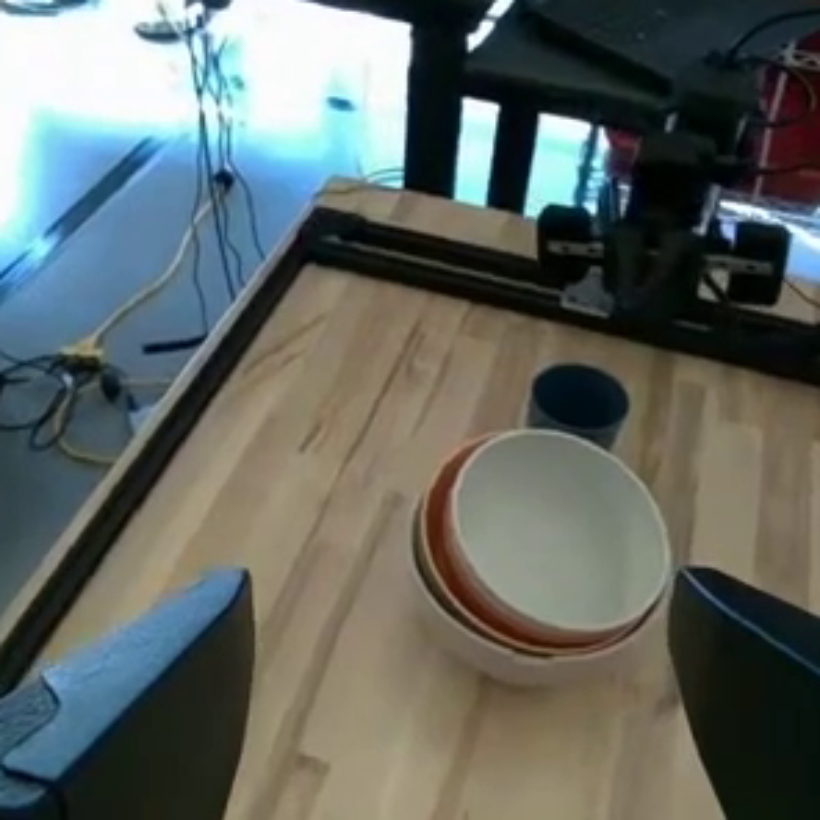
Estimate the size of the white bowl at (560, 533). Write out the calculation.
Actual size: about 15.6 cm
Edges: (474, 453), (647, 617)
Size in the image = sqrt((647 - 474)^2 + (617 - 453)^2) = 238 px
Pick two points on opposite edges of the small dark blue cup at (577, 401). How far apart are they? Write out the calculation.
Actual size: about 7.9 cm
Edges: (531, 388), (627, 415)
Size in the image = sqrt((627 - 531)^2 + (415 - 388)^2) = 100 px
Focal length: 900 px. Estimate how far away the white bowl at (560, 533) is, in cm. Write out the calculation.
Distance = focal length * actual size / size in the image = 900 * 15.6 / 238 = 59.0 cm
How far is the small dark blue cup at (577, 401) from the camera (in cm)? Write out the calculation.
Distance = focal length * actual size / size in the image = 900 * 7.9 / 100 = 71.1 cm
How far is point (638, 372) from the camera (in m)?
0.913
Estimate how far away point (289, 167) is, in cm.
270.7
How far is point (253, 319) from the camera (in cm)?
92.7
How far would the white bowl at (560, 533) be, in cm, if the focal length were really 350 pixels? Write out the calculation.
Distance = focal length * actual size / size in the image = 350 * 15.6 / 238 = 22.9 cm
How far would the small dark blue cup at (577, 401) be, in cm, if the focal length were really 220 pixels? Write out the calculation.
Distance = focal length * actual size / size in the image = 220 * 7.9 / 100 = 17.4 cm
